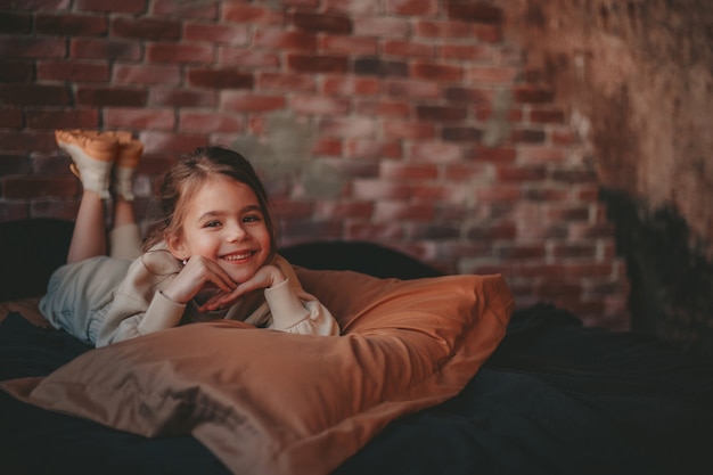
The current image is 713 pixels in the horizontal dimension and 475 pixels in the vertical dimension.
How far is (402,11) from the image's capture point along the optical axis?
2.26 meters

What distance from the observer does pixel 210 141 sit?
2145mm

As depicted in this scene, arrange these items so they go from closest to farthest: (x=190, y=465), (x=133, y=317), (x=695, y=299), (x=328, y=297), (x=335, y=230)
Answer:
1. (x=190, y=465)
2. (x=133, y=317)
3. (x=328, y=297)
4. (x=695, y=299)
5. (x=335, y=230)

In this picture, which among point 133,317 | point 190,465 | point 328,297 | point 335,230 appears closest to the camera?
point 190,465

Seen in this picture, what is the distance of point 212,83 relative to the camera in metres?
2.13

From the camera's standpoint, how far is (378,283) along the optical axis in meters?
1.58

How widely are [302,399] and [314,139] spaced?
1.45m

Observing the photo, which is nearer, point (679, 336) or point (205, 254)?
point (205, 254)

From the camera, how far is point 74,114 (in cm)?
204

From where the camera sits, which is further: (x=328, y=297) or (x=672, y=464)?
(x=328, y=297)

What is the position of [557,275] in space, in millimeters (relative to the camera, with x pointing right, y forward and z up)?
(732, 2389, -137)

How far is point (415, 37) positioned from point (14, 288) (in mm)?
1487

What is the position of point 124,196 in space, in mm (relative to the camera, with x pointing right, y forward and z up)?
(-658, 1862, 116)

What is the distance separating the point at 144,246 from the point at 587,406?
3.41 ft

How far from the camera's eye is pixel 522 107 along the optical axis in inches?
92.8

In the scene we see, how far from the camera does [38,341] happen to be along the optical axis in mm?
1362

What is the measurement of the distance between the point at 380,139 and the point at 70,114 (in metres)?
1.00

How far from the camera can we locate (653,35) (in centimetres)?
193

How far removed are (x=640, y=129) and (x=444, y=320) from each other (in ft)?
3.99

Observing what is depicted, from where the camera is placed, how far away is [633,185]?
2178 millimetres

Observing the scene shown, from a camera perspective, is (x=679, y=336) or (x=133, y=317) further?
(x=679, y=336)

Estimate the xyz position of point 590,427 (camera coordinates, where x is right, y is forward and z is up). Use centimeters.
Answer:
(34, 96, -28)

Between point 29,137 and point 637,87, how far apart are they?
190 cm
